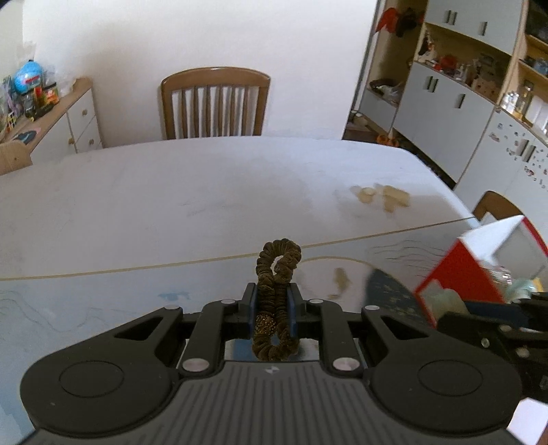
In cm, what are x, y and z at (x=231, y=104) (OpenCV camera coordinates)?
(-17.7, -55.1, 103.4)

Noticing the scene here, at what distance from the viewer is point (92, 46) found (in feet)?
2.141

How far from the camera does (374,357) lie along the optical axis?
0.072 meters

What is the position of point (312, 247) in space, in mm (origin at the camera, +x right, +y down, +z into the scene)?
(54, 24, 340)

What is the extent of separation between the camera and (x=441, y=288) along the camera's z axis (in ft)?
0.839

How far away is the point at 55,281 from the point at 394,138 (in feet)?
9.602

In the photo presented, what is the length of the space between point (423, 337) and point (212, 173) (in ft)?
1.334

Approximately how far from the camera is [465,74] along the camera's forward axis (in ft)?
5.144

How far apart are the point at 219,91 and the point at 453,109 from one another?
1.936m

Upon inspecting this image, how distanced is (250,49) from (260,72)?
12.3cm

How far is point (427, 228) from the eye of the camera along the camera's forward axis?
1.323 feet

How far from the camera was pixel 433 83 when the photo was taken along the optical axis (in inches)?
67.87

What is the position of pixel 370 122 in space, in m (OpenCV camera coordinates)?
(1.166, -1.255, 2.697)

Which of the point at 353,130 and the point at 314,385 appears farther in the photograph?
the point at 353,130

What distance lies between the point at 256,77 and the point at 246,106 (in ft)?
0.483

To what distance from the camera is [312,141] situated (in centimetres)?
55.0

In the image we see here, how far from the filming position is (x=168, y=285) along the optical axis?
27.1 cm

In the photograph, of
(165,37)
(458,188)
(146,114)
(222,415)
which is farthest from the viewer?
(458,188)

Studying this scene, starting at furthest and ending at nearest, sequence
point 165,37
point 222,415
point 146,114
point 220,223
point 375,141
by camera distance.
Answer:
1. point 375,141
2. point 146,114
3. point 165,37
4. point 220,223
5. point 222,415

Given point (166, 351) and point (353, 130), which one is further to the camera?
point (353, 130)

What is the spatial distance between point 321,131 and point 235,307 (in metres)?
1.404

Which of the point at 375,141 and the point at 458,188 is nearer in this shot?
the point at 458,188

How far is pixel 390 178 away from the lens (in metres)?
0.498
